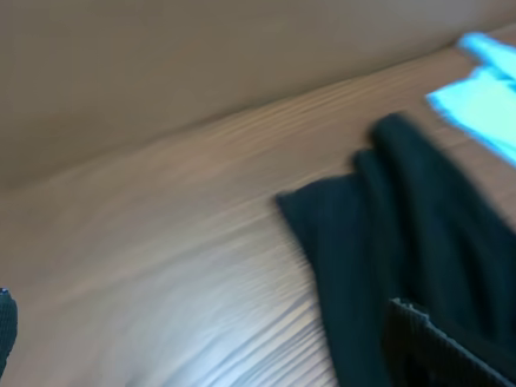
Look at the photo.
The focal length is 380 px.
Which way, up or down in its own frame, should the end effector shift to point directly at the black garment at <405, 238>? down
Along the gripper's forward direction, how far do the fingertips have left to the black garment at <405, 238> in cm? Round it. 29
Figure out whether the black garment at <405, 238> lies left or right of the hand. right
